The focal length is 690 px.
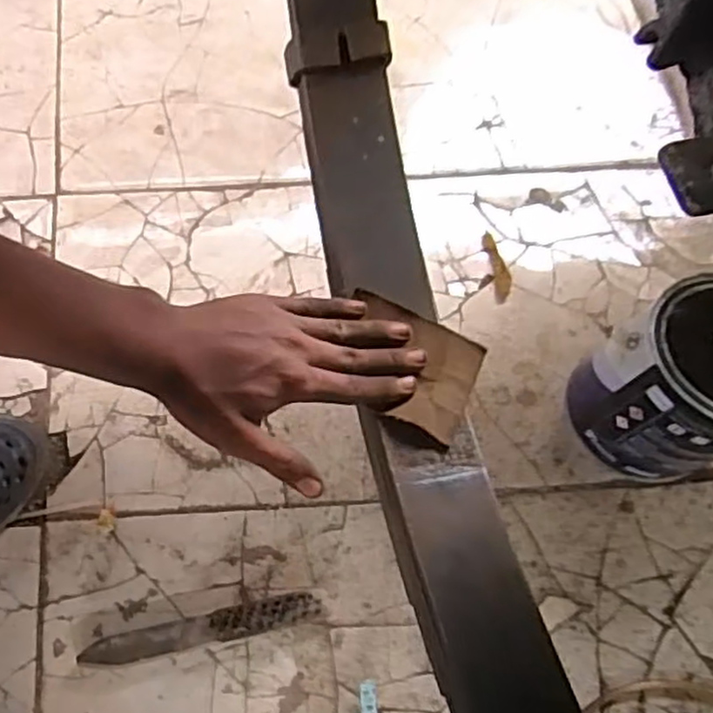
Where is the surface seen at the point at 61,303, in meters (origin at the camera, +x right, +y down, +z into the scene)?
(-0.164, -0.030, 0.359)

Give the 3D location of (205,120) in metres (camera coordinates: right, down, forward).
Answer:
(-0.198, -0.296, 0.872)

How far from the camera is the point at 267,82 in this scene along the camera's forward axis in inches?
35.67

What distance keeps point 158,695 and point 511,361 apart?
0.495 metres

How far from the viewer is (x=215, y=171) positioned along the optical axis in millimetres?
852

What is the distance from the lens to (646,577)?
71.8 cm

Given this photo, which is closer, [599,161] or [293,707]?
[293,707]

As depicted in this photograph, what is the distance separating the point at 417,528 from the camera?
455mm

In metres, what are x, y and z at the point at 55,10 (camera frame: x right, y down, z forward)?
(-0.406, -0.462, 0.892)

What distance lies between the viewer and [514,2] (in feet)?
3.409

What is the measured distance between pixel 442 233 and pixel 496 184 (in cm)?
10.2

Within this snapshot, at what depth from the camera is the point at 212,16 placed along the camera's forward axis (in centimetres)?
94.4

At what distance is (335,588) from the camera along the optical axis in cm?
66.1

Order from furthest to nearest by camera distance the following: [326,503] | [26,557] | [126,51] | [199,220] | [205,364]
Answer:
1. [126,51]
2. [199,220]
3. [326,503]
4. [26,557]
5. [205,364]

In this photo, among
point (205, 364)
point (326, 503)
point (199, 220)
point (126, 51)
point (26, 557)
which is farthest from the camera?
point (126, 51)

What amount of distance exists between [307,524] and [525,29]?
730 millimetres

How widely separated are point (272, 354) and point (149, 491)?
310 mm

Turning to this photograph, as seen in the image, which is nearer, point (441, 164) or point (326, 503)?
point (326, 503)

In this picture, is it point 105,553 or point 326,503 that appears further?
point 326,503

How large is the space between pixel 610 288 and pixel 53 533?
2.150 feet

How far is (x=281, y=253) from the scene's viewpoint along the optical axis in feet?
2.667

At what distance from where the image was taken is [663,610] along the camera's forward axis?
707 mm

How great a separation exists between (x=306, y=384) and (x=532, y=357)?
1.398ft
